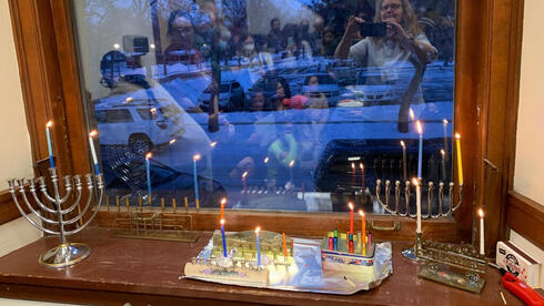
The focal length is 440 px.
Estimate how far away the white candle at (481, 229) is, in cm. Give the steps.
Opposite edges: (481, 208), (482, 255)
Physical size ≈ 12.0 cm
Size in the image = √((482 - 481)² + (255 - 208)²) = 47 px
Depth = focal length × physical size / size in the image = 440 × 12.0 / 47 = 112.3 cm
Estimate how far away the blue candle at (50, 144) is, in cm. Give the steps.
Opposite edges: (48, 121), (51, 168)
Physical size ≈ 14.5 cm
Size in the image = √((51 - 48)² + (168 - 121)²) = 47 px
Depth = focal length × physical size / size in the image = 440 × 14.5 / 47 = 135.7 cm
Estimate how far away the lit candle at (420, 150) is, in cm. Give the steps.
Opposite edges: (418, 120), (420, 179)
Physical size ≈ 17.6 cm
Size in the image = √((420 - 418)² + (179 - 120)²) = 59 px
Depth = focal length × physical size / size in the image = 440 × 17.6 / 59 = 131.3 cm
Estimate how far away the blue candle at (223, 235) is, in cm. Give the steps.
Opposite edges: (222, 218), (225, 257)
Physical size ≈ 11.2 cm
Size in the image = √((225 - 222)² + (257 - 218)²) = 39 px
Depth = focal length × physical size / size in the image = 440 × 11.2 / 39 = 126.4 cm
